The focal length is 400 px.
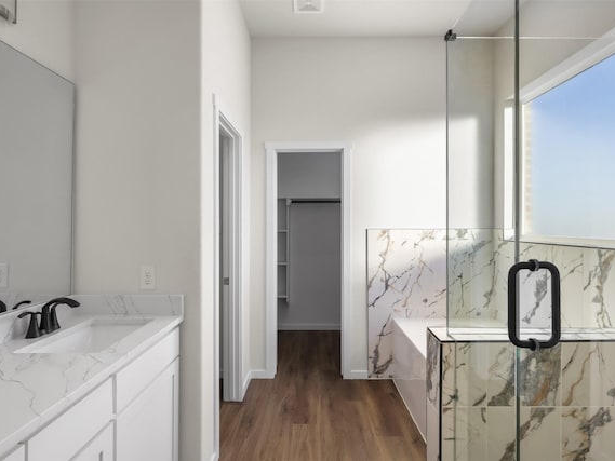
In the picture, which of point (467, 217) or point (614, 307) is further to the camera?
point (467, 217)

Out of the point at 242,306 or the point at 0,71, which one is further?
the point at 242,306

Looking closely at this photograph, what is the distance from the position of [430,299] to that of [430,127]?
4.90 feet

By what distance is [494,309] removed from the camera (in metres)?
1.34

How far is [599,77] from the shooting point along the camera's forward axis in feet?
3.47

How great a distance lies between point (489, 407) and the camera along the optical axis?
4.54 feet

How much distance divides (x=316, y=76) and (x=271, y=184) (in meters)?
1.03

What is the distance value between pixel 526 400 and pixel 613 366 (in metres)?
0.26

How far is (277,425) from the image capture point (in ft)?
8.61

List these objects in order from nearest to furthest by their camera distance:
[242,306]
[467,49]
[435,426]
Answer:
[467,49]
[435,426]
[242,306]

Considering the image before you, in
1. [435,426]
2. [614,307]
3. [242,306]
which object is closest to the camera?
[614,307]

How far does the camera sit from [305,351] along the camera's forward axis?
13.9ft

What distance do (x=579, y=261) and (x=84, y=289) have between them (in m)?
2.01

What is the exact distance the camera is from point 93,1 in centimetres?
193

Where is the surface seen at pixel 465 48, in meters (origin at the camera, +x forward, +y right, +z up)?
(1.50, 0.59, 0.68)

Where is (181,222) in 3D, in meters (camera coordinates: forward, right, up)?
(1.91, -0.60, 0.04)

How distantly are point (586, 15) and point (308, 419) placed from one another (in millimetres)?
2591

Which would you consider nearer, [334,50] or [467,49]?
[467,49]

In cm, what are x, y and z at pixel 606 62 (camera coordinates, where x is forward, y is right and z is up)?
(105, 78, 44)

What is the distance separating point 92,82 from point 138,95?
0.24 m

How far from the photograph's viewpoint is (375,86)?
350 centimetres

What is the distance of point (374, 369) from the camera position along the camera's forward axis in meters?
3.48

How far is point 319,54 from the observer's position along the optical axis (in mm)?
3513
